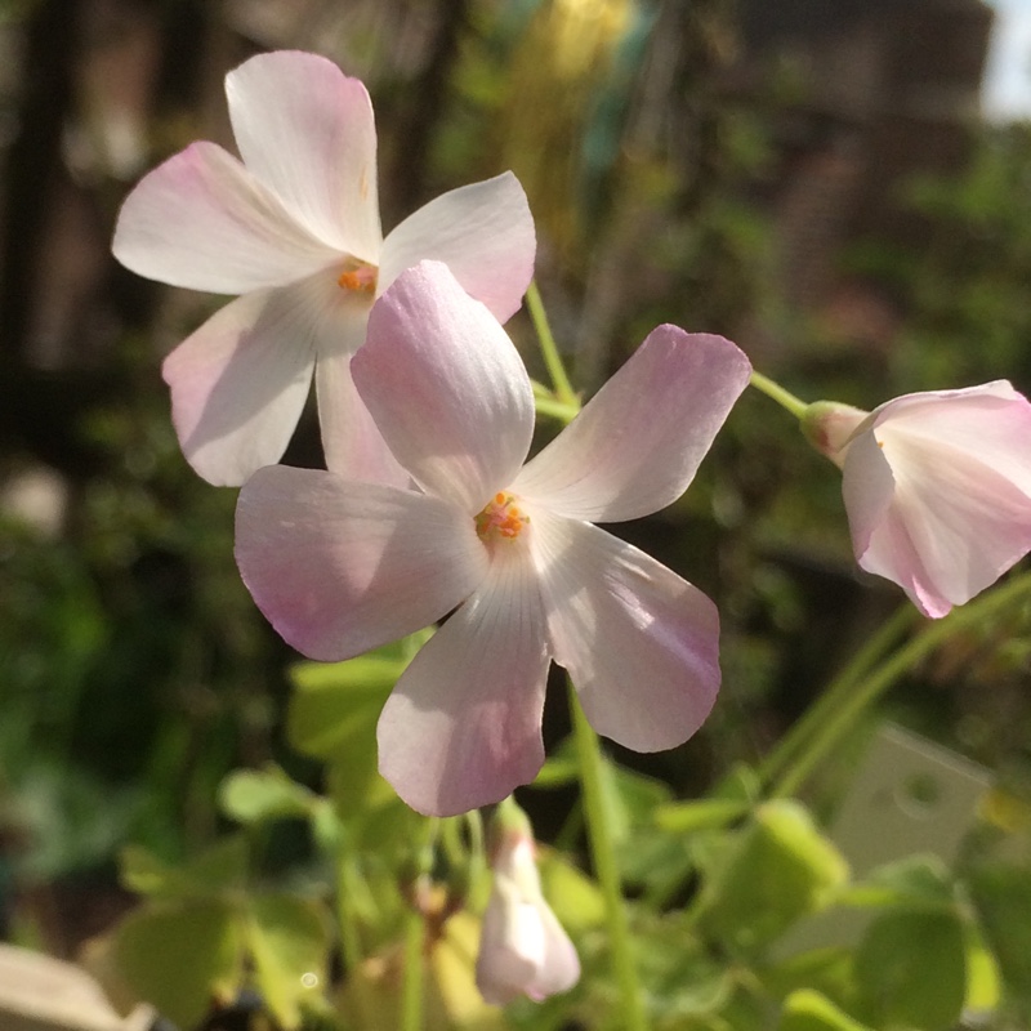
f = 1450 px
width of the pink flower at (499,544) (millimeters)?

27 mm

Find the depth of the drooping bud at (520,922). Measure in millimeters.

96 mm

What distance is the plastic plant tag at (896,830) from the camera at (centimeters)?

12.5 cm

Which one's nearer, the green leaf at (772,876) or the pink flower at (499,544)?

the pink flower

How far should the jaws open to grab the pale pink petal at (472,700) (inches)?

0.3 in

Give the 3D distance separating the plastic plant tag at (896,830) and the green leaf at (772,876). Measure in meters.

0.018 m

